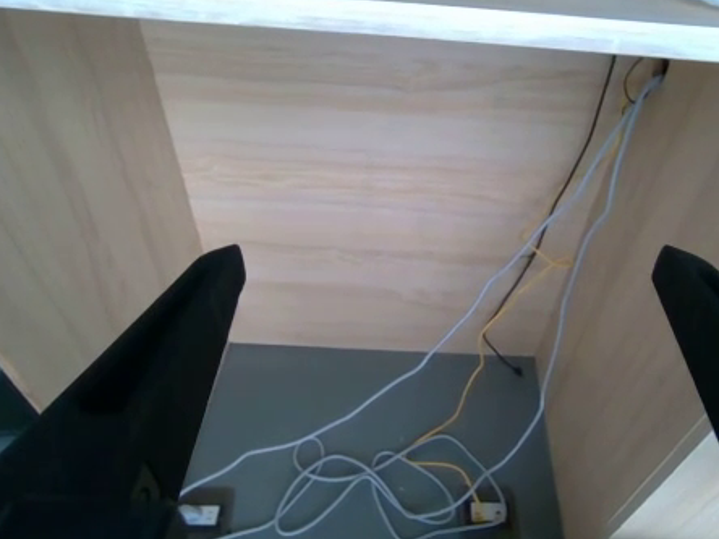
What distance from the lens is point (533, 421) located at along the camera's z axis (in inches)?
44.41

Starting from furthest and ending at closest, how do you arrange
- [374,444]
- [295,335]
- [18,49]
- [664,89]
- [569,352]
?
[295,335] → [374,444] → [569,352] → [664,89] → [18,49]

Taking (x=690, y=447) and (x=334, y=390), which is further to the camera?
(x=334, y=390)

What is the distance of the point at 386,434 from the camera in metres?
1.131

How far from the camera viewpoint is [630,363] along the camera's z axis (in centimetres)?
77.0

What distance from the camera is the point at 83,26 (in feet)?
2.209

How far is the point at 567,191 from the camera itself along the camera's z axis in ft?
2.995

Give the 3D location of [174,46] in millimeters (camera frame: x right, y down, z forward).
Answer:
(-262, -319, 815)

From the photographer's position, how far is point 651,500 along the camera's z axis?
0.707 m

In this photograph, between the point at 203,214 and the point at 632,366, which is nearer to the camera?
the point at 632,366

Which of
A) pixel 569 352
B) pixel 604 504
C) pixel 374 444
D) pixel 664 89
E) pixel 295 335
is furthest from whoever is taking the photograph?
pixel 295 335

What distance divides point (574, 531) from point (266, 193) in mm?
827

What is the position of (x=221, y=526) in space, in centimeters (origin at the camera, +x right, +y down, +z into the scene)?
(-25.7, 48.4, 103.4)

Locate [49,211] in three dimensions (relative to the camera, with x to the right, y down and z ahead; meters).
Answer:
(-0.328, -0.061, 0.616)

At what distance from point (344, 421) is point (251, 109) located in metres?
0.654

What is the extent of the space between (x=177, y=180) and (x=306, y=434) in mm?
565

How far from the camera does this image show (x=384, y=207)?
983 millimetres

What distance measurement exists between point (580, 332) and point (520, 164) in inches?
13.01

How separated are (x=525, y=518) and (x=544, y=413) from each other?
0.740ft

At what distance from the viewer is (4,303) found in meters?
0.557

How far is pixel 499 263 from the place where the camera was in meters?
1.052

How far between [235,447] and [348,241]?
1.591ft

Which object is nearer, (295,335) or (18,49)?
(18,49)
